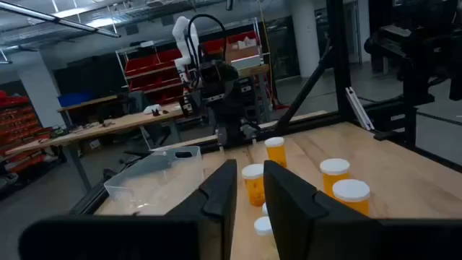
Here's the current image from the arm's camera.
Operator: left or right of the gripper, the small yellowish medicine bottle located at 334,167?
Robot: right
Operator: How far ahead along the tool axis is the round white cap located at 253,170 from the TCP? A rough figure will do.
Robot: 0.28 m
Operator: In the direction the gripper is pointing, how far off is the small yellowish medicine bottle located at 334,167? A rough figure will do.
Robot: 0.23 m
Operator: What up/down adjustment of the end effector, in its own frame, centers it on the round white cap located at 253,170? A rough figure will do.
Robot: 0.15 m down
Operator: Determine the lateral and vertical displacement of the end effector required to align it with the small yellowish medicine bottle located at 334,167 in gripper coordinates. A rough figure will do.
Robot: 0.15 m right, 0.12 m down
